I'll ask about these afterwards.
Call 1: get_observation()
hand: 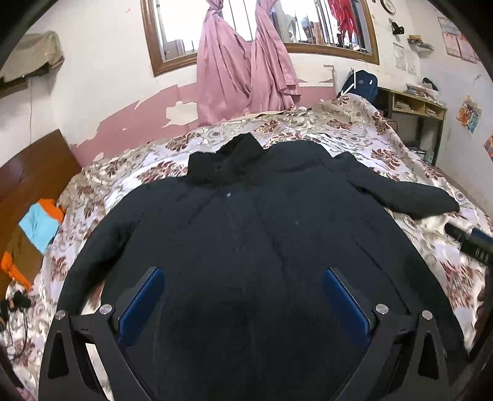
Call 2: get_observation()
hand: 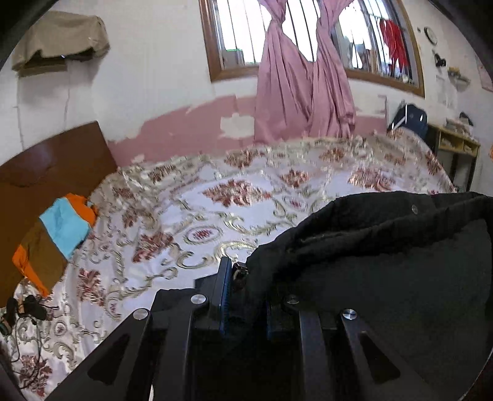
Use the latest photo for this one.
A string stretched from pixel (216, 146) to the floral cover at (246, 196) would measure 77.7 cm.
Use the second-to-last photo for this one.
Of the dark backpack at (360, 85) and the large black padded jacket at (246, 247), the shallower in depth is the large black padded jacket.
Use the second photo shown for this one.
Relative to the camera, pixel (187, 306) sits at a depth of 7.1 cm.
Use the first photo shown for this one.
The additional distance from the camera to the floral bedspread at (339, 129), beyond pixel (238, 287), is 58.6 cm.
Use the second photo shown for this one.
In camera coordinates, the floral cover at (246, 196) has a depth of 52.0 cm.
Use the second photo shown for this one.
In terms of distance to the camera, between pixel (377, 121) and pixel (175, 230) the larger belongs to pixel (377, 121).
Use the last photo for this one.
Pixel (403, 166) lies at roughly 72.1 cm from the camera.
